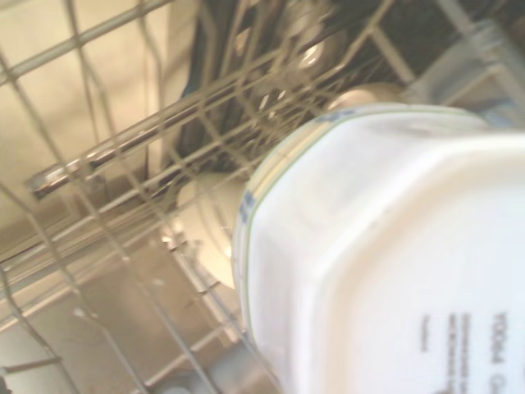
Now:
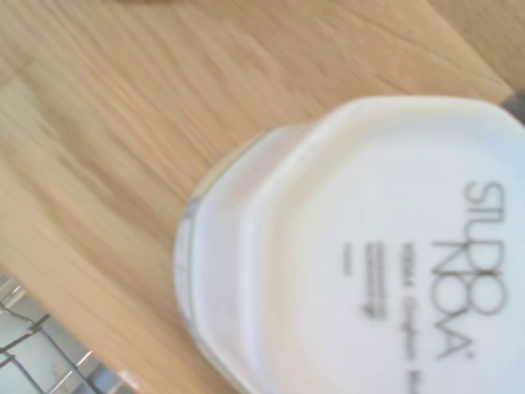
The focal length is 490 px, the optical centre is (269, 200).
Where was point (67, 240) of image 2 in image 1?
out of view
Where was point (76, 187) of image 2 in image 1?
out of view
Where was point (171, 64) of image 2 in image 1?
out of view
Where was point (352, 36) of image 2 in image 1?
out of view
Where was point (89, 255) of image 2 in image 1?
out of view
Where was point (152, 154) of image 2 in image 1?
out of view
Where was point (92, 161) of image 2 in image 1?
out of view
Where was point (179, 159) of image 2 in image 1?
out of view
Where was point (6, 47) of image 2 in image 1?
out of view
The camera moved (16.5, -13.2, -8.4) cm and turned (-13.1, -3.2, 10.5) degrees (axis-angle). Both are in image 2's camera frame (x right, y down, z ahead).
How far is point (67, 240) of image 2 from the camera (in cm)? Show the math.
Same point in image 1: out of view, so can't triangulate
Estimated depth ≈ 13.9 cm
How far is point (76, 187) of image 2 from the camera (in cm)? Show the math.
Same point in image 1: out of view, so can't triangulate
Estimated depth ≈ 14.0 cm
